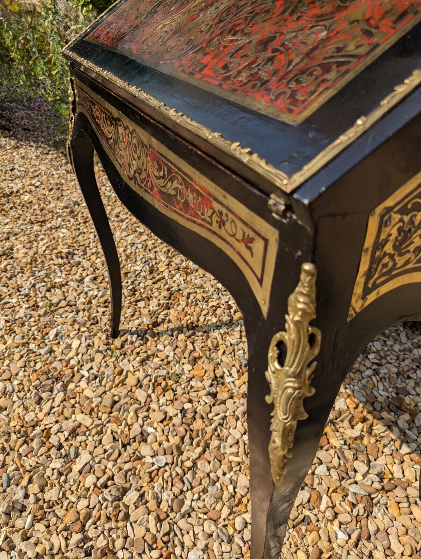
Prompt: What distance is there between the red and gold panel at [184, 192] and the point at [284, 423]?
1: 170.9cm
2: 332.2cm
3: 87.9cm
4: 45.2cm
Response: 4: 45.2cm

Prompt: Give the depth of the red and gold panel at [184, 192] relative to the camera.
1: 219.8cm
2: 103.6cm
Response: 2: 103.6cm

Prompt: what depth is the point at [394, 149] at
1: 132.9cm
2: 35.8cm
3: 68.9cm
Response: 3: 68.9cm

Prompt: What depth would a depth sensor at the camera report for the point at [327, 312]?
1: 77.7cm
2: 54.1cm
Response: 1: 77.7cm

Prompt: How far is the point at [327, 312] away from the point at [294, 101]?
1: 17.4cm
2: 29.1cm
Response: 2: 29.1cm

